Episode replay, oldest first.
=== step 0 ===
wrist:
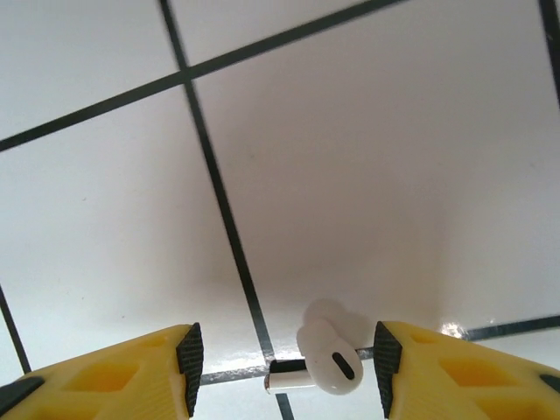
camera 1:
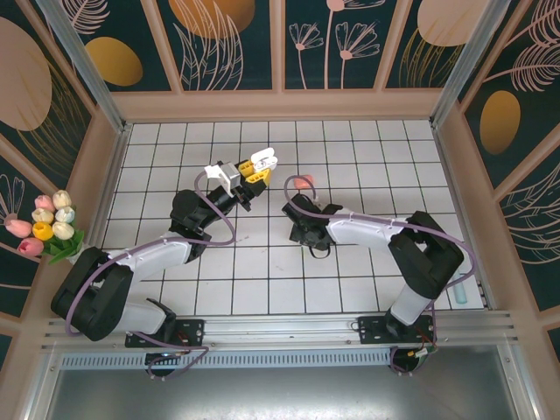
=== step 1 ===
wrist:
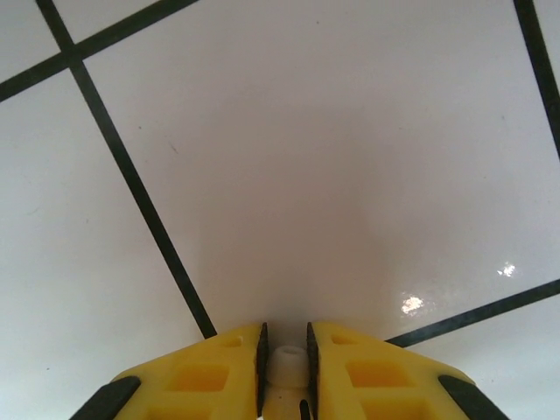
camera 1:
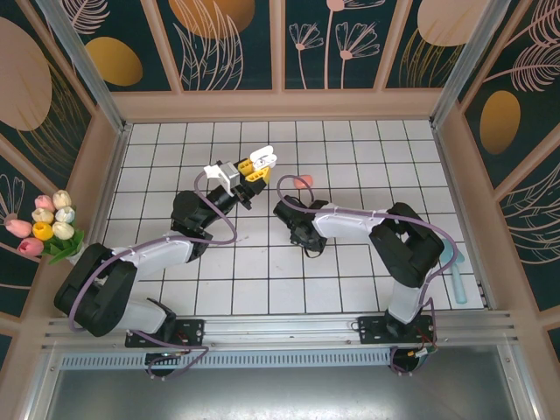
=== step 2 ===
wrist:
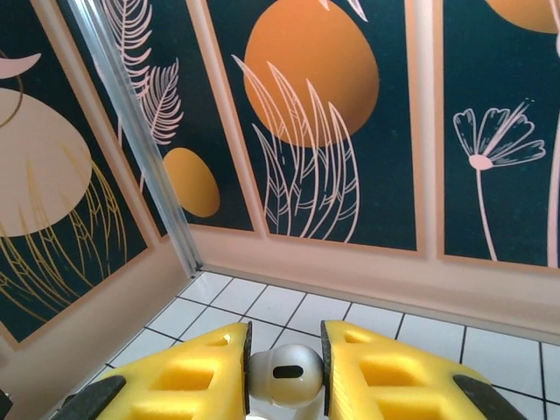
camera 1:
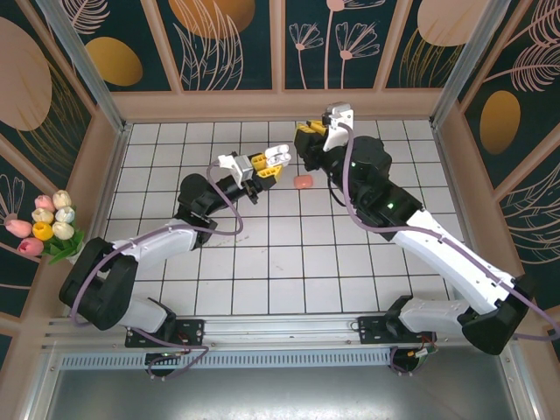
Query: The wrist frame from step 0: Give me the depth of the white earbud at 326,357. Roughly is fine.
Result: It's about 108 millimetres away.
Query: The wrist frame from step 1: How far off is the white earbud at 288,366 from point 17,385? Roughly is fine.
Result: ~83 millimetres
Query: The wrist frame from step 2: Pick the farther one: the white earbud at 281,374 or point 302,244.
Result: It's point 302,244.
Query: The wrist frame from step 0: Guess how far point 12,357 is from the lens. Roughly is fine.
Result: Roughly 137 millimetres.
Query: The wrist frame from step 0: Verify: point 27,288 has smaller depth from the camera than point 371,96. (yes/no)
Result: no
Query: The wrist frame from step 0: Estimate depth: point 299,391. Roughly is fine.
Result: About 116 millimetres from the camera.
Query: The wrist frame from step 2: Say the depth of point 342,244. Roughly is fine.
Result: It's roughly 669 millimetres from the lens.
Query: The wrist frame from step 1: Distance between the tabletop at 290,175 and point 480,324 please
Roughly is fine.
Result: My estimate is 64 millimetres.
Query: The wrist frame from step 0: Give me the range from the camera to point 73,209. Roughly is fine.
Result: Its depth is about 122 millimetres.
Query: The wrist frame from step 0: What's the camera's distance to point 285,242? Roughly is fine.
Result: Around 110 millimetres.
